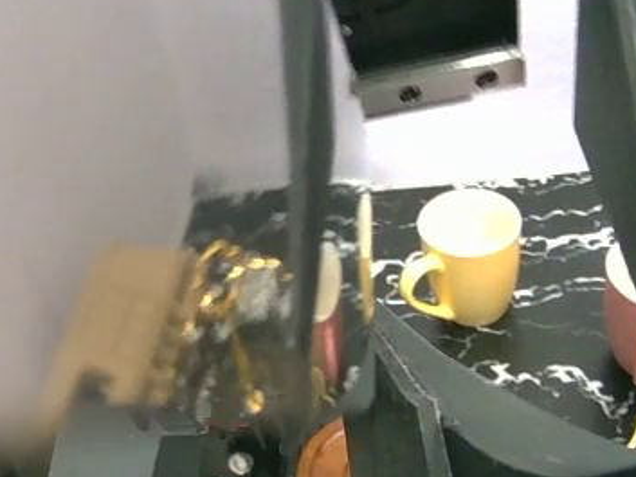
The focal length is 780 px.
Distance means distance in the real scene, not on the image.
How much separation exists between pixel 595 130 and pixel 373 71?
0.189ft

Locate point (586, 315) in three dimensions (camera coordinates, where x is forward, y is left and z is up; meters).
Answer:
(0.697, -0.228, -0.066)

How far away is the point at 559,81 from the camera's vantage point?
0.809m

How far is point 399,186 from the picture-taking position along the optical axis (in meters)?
0.908

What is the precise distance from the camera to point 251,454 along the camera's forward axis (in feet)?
2.128

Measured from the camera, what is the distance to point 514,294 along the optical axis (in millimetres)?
728

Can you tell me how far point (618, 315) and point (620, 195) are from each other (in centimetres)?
46.6

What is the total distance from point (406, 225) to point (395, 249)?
0.122 ft

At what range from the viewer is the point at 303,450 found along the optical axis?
60.5 cm

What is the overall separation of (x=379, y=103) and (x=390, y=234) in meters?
0.609

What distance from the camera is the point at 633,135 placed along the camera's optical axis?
0.154m

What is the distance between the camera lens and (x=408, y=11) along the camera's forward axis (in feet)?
0.640

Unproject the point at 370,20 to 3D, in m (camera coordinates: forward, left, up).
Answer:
(0.196, -0.013, 0.055)

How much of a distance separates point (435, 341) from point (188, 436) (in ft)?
0.759

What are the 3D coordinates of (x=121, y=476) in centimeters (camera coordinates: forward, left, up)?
(65.8, 16.9, -20.3)

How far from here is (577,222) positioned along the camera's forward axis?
2.549ft

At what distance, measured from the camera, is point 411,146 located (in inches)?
34.39
